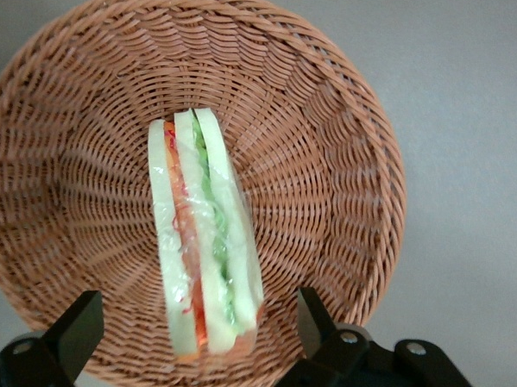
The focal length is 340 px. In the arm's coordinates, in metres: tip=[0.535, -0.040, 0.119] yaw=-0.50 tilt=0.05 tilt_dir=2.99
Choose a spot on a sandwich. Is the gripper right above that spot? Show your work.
Sandwich: at (204, 249)
Spot straight below the gripper: (221, 287)
Error right in the picture: about -0.010 m
Error up in the picture: about 0.016 m
Picture right, in the arm's axes = (cos(yaw), sin(yaw)) = (cos(-0.50), sin(-0.50)) = (0.878, -0.479)
Picture up, in the arm's axes = (-sin(yaw), cos(yaw)) = (0.479, 0.878)
Move = error right * picture right + error up * picture up = -0.010 * (0.878, -0.479) + 0.016 * (0.479, 0.878) = (-0.001, 0.019) m
Target = tip + move = (0.535, -0.040) + (-0.001, 0.019) = (0.534, -0.021) m
Distance to move = sqrt((-0.001)^2 + 0.019^2) = 0.019 m
Lined up (within 0.02 m)? 0.019 < 0.02, so yes
